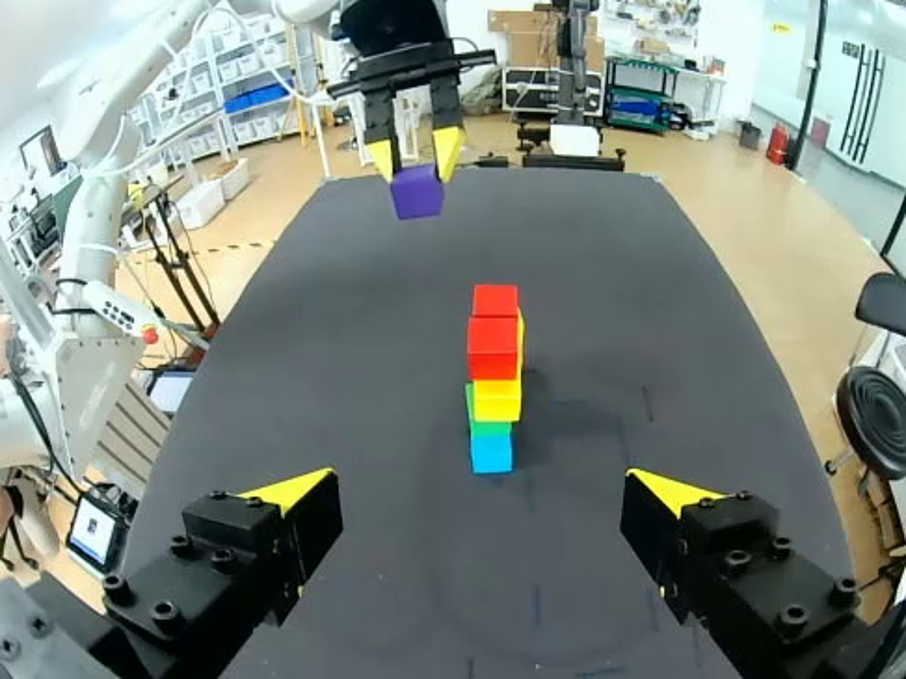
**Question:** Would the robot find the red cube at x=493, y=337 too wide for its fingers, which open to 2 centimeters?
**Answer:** yes

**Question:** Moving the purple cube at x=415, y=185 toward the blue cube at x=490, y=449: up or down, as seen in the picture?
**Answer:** down

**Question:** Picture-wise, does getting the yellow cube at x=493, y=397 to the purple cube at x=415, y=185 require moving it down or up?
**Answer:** up

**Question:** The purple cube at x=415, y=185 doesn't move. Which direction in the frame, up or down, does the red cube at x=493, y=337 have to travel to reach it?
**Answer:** up

